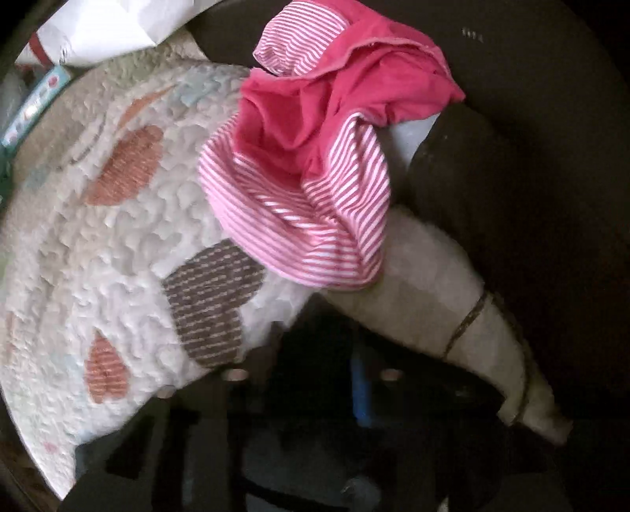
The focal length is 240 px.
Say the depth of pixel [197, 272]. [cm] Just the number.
14.0
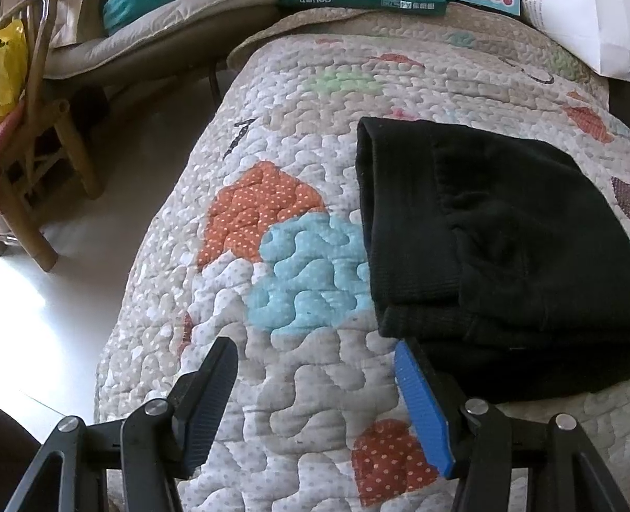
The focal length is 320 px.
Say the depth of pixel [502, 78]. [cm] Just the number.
33.4
